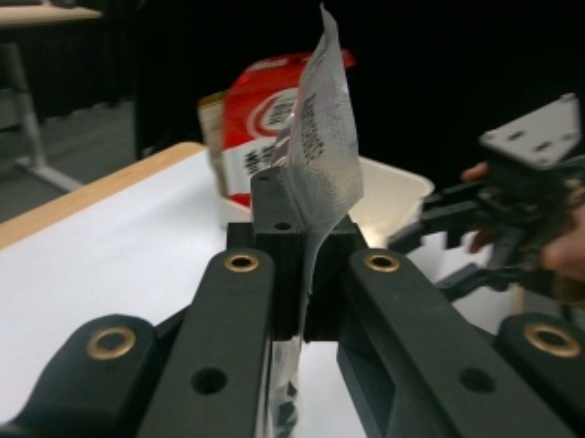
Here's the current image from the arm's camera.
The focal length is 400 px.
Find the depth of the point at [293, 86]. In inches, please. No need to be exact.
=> 17 in.
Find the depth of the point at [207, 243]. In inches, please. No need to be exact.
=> 19 in.
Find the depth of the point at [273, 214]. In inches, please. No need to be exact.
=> 4 in.
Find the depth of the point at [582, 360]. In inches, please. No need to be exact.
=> 2 in.
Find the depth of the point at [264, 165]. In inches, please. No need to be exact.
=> 19 in.
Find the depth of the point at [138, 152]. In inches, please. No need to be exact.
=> 65 in.
